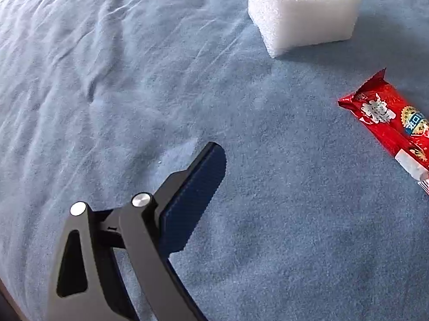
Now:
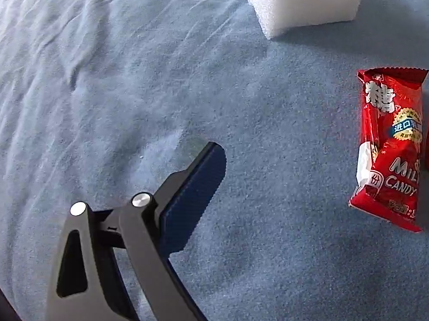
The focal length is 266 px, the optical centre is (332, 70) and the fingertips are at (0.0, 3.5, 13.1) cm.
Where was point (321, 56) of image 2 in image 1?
[320, 72]
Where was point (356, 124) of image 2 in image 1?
[351, 132]
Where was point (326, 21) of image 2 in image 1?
[325, 41]
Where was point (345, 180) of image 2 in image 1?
[341, 181]
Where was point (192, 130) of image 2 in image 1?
[205, 138]
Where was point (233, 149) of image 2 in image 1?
[242, 155]
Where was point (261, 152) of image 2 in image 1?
[268, 157]
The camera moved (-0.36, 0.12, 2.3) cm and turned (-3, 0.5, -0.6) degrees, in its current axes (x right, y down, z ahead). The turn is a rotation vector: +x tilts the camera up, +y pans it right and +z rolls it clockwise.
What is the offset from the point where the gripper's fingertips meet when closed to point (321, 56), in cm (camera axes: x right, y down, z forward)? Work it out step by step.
Same point in image 1: (320, 72)
Lens distortion: small
Corrected for the turn = (320, 72) rotated by (3, -0.5, 0.6) degrees = (318, 58)
Shift in x = 318 - 321 = -3 px, too small to triangulate
Estimated depth ~ 20.1 cm
Right of the camera = (x - centre x) * depth / focal length = (321 - 332) * 20.1 / 266 = -0.8 cm
Down from the camera = (y - centre y) * depth / focal length = (56 - 70) * 20.1 / 266 = -1.1 cm
From the fingertips = (right, down, depth) - fingertips = (-0.8, -1.1, 20.1) - (0.0, 3.5, 13.1) = (-0.8, -4.6, 7.0) cm
Between the fingers? no
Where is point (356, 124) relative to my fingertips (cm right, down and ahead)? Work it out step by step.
Same point in image 1: (351, 132)
Lens distortion: small
Corrected for the turn = (351, 132) rotated by (3, -0.5, 0.6) degrees = (348, 118)
Shift in x = 348 - 356 = -8 px, too small to triangulate
Estimated depth ~ 16.5 cm
Right of the camera = (x - centre x) * depth / focal length = (356 - 332) * 16.5 / 266 = 1.5 cm
Down from the camera = (y - centre y) * depth / focal length = (124 - 70) * 16.5 / 266 = 3.3 cm
From the fingertips = (right, down, depth) - fingertips = (1.5, 3.3, 16.5) - (0.0, 3.5, 13.1) = (1.5, -0.2, 3.4) cm
Between the fingers? no
